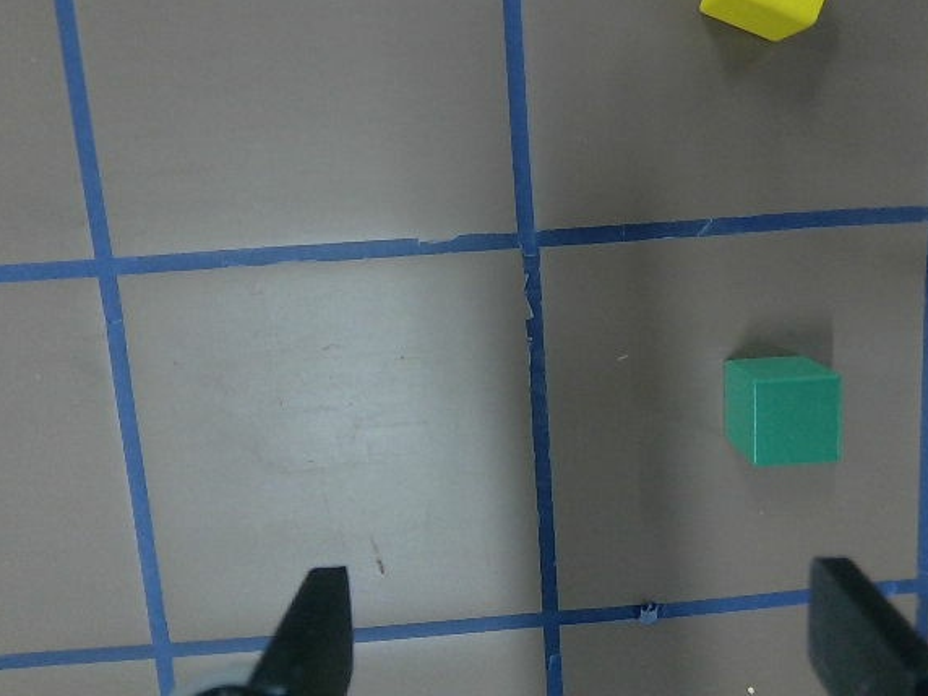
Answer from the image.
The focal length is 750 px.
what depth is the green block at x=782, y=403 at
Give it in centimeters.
around 40.6cm

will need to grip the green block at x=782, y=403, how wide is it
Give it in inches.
around 2.5in

